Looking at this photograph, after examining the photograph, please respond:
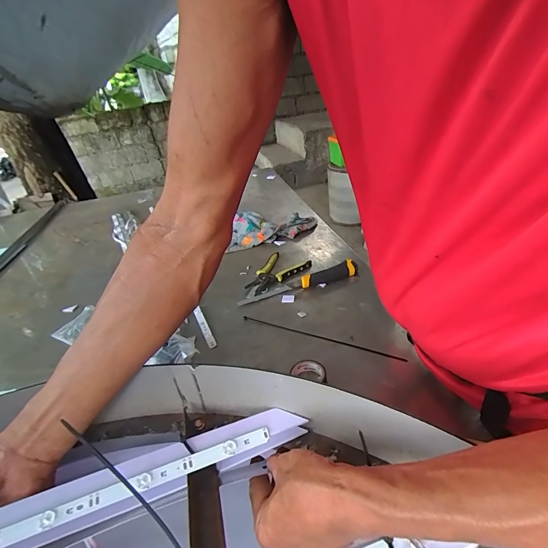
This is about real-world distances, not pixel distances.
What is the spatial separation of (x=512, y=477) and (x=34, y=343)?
2.565 ft

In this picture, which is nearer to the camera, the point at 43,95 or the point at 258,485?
the point at 258,485

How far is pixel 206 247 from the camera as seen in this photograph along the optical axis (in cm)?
30.0

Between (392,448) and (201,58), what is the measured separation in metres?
0.344

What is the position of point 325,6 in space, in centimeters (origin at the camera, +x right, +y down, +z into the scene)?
(3.1, -16.4, 20.3)

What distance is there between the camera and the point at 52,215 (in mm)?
1313

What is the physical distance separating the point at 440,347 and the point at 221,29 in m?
0.317

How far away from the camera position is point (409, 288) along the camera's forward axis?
322 millimetres

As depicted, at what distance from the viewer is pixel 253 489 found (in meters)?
0.300

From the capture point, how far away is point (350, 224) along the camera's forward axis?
8.902 feet

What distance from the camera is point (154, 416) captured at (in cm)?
38.3

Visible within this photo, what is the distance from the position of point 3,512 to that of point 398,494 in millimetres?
322

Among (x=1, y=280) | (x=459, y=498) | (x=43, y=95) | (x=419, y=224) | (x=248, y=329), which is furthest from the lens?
(x=43, y=95)

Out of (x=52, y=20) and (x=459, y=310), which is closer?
(x=459, y=310)

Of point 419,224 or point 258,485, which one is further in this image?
point 258,485

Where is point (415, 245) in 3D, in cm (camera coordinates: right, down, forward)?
(12.1, -2.4, 28.3)

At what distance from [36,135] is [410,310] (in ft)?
8.804

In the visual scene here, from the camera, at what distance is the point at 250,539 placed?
1.079 ft

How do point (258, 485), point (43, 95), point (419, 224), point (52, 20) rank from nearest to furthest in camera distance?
point (419, 224) → point (258, 485) → point (52, 20) → point (43, 95)

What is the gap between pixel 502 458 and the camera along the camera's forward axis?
19.5 centimetres

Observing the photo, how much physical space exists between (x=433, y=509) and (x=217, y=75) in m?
0.303

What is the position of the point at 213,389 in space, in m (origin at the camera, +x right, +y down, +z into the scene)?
(-0.065, 0.123, 0.353)

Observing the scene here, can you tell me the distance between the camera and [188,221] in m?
0.288
